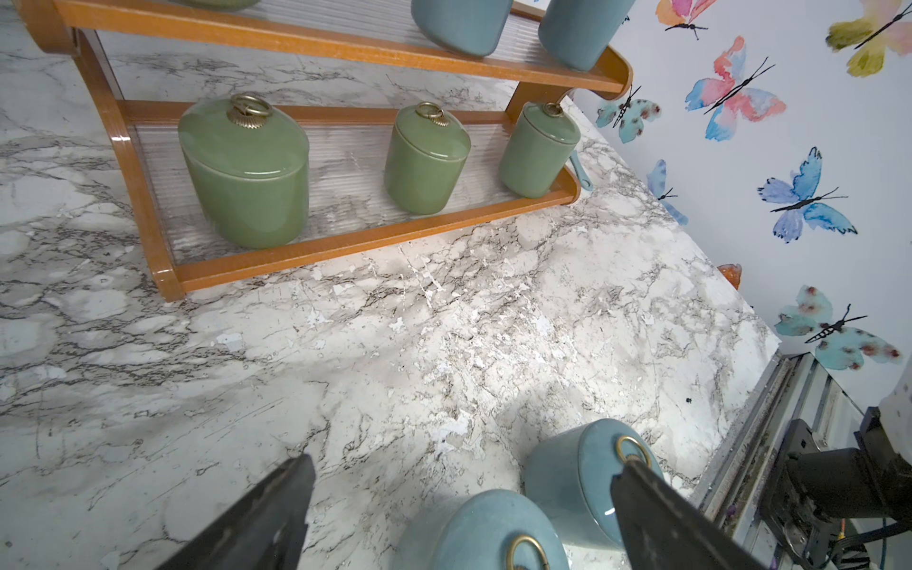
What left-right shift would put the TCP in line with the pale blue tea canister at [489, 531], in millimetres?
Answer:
14 mm right.
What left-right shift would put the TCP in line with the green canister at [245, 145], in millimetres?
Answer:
134 mm left.
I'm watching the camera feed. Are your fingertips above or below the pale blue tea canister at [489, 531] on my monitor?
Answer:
Above.
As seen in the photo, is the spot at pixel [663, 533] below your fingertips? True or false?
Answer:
True.
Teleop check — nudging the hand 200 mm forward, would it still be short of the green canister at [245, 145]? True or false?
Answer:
False.
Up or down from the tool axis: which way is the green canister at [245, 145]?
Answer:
Up.
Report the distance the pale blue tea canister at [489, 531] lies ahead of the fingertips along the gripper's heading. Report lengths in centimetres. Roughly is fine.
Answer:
Around 3 cm.
